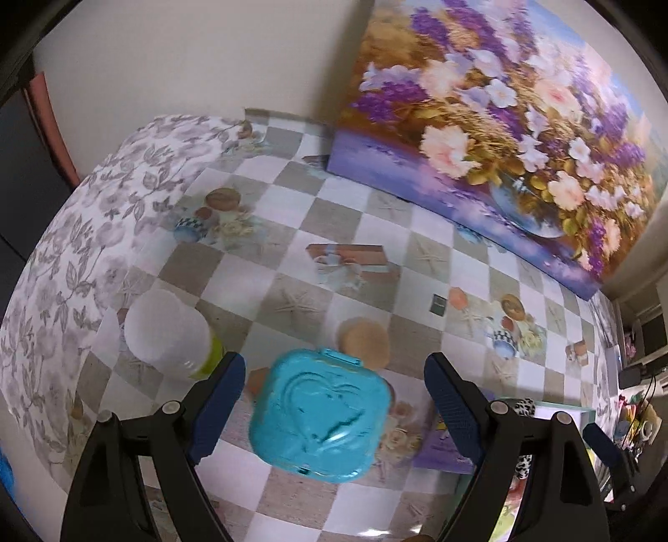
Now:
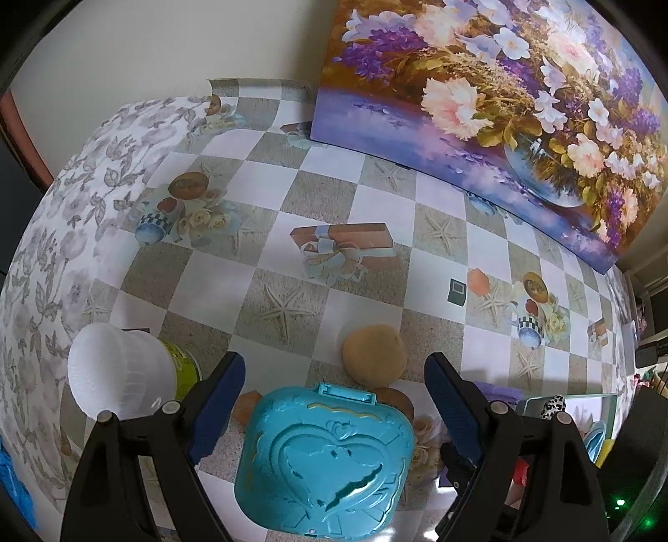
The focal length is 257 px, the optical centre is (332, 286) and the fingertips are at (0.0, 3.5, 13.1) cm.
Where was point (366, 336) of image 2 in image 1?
[360, 332]
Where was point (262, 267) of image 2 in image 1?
[281, 272]
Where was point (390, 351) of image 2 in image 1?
[378, 345]
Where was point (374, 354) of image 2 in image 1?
[365, 346]
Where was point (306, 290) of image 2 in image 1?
[315, 292]
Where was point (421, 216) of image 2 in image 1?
[413, 241]
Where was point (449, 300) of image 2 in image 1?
[431, 310]
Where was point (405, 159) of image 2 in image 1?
[404, 193]
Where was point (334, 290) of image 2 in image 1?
[337, 294]
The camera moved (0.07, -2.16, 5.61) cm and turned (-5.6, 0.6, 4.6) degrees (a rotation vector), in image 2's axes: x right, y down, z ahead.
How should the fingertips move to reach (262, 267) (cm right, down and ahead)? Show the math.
Match in image 1: (281, 272)
Lens distortion: small
With the camera's turn undone = (281, 272) rotated by (5.6, -0.6, -4.6) degrees = (276, 251)
Shift in y = 251 - 267 = -16 px
Pixels from centre = 251 - 286 = -35 px
Depth = (focal length * move down - pixels from centre * move ahead) / shift = (257 * (-2.16) - (-35) * 5.61) / (-16) = (-555.12 - (-196.35)) / (-16) = -358.77 / (-16) = 22.4 cm
Right of the camera: about -6.3 cm
Down from the camera: about -1.7 cm
From the fingertips = (right, down, depth) - fingertips = (-6.3, -1.7, 22.4) - (0.0, 3.5, 13.1) = (-6.3, -5.2, 9.3) cm
Between the fingers? no
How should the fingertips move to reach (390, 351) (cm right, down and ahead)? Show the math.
Match in image 1: (378, 345)
Lens distortion: small
With the camera's turn undone = (378, 345) rotated by (5.6, -0.6, -4.6) degrees = (378, 315)
Shift in y = 315 - 351 = -36 px
Pixels from centre = 315 - 286 = 29 px
Depth = (focal length * move down - pixels from centre * move ahead) / shift = (257 * (-2.16) - 29 * 5.61) / (-36) = (-555.12 - 162.69) / (-36) = -717.81 / (-36) = 19.9 cm
Right of the camera: about 4.7 cm
Down from the camera: about 5.2 cm
From the fingertips = (right, down, depth) - fingertips = (4.7, 5.2, 19.9) - (0.0, 3.5, 13.1) = (4.7, 1.7, 6.8) cm
Between the fingers? no
